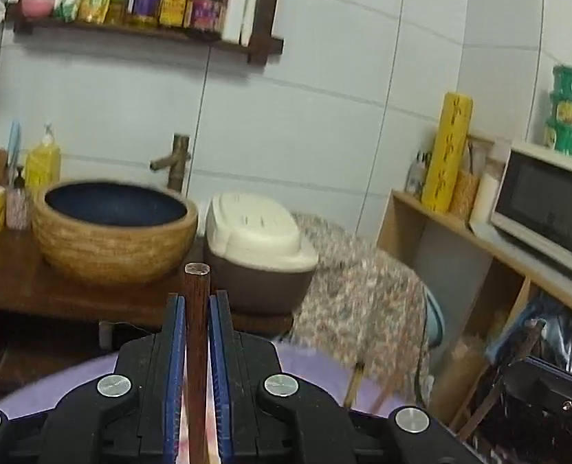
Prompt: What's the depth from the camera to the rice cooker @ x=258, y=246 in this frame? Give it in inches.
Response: Estimated at 31.0 in.

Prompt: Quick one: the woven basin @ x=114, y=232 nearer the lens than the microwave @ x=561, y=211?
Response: Yep.

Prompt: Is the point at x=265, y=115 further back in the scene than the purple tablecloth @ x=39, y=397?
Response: Yep.

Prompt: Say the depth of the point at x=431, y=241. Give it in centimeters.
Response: 147.6 cm, roughly.

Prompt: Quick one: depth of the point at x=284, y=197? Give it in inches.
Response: Its depth is about 51.6 in.

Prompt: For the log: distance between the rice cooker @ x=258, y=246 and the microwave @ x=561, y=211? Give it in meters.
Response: Roughly 0.755 m in a straight line.

